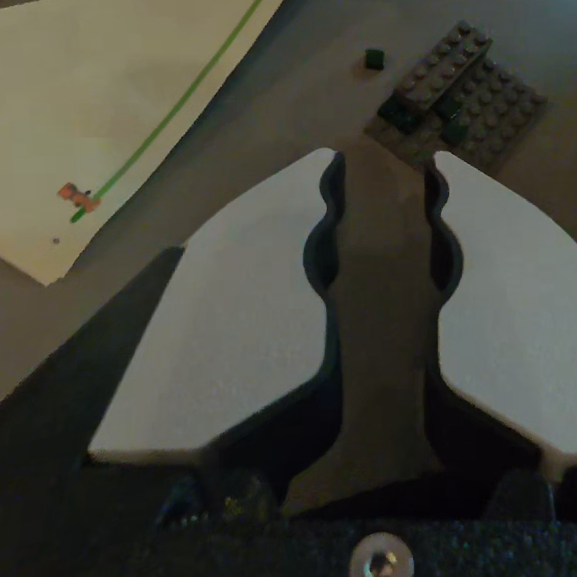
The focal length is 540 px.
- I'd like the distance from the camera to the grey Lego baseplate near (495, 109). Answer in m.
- 0.202 metres
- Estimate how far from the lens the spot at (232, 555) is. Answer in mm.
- 56 millimetres
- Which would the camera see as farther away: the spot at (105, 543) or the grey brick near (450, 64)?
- The grey brick near (450, 64)
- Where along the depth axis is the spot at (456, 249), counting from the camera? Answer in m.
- 0.091 metres
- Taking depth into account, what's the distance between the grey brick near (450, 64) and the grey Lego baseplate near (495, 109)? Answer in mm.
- 27 millimetres
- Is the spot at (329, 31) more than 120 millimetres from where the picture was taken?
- Yes
